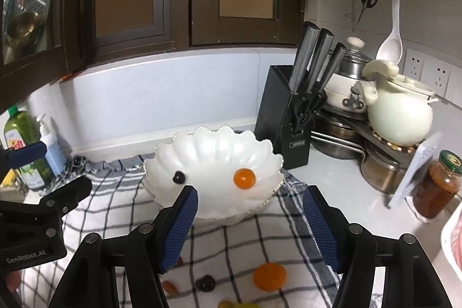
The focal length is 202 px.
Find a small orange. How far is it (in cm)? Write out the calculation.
Position in the image: (244, 178)
Edge pixels: (244, 168), (244, 189)
Size in the image = 189 - 168 = 21 px
True size ≈ 4.4 cm
Depth = focal length × true size / size in the image = 202 × 4.4 / 21 = 42.3 cm
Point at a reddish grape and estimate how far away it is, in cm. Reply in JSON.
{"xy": [170, 287], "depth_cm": 20.9}
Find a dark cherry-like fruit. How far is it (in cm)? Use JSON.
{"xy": [205, 283], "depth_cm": 21.9}
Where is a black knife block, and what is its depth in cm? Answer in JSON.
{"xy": [287, 118], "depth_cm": 41.1}
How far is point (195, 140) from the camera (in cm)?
48.6
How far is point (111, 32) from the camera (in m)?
0.44
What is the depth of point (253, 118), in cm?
59.8
